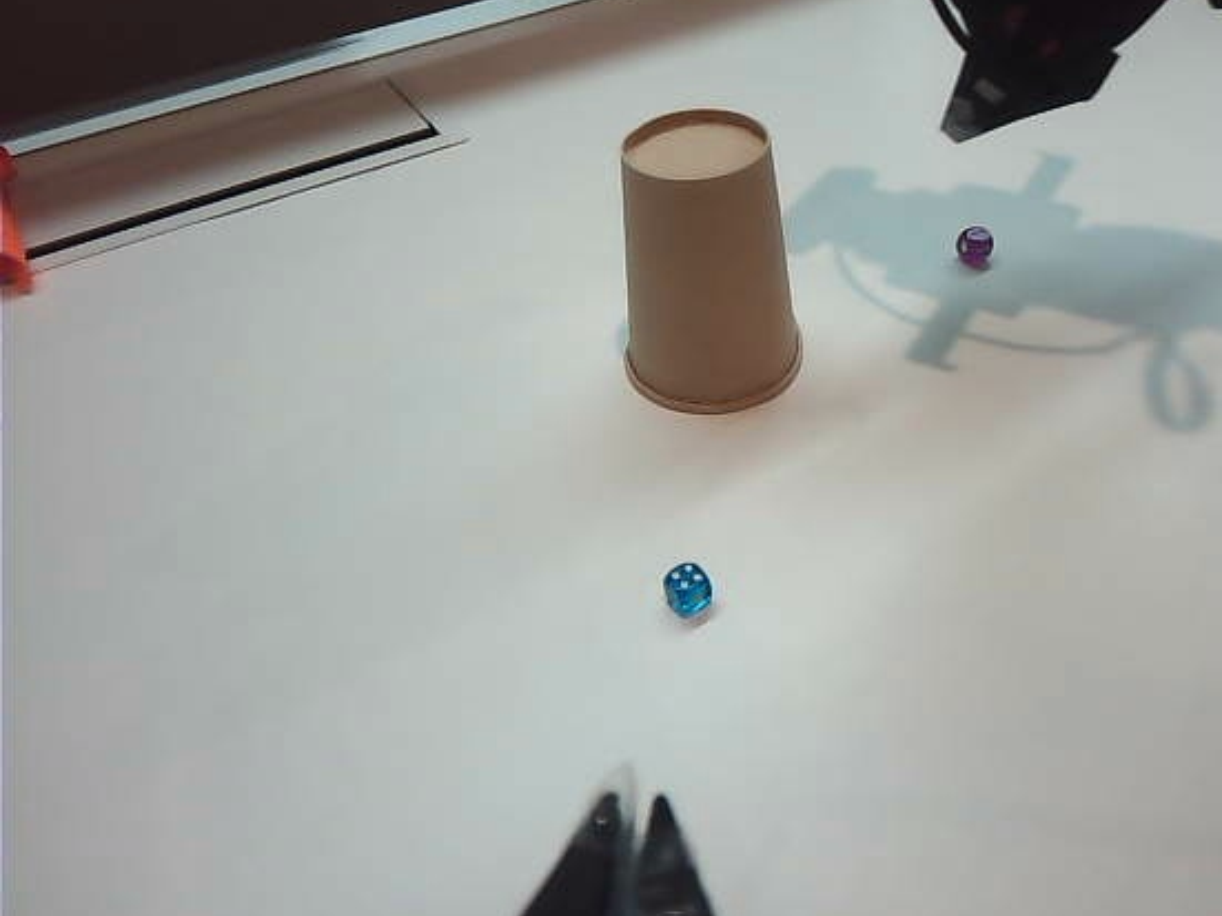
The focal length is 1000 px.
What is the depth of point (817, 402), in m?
0.387
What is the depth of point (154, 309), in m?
0.462
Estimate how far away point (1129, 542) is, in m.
0.326
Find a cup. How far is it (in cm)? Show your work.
Pixel: (710, 260)
Opposite edges: (707, 109), (714, 415)
Size in pixels = sqrt((714 - 707)**2 + (415 - 109)**2) = 306 px
Physical size ~ 11.3 cm
Depth = focal length * physical size / size in pixels = 1000 * 11.3 / 306 = 36.9 cm
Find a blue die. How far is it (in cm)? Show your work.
Pixel: (686, 591)
Opposite edges: (681, 563), (695, 619)
Size in pixels = sqrt((695 - 681)**2 + (619 - 563)**2) = 58 px
Physical size ~ 1.8 cm
Depth = focal length * physical size / size in pixels = 1000 * 1.8 / 58 = 31.0 cm
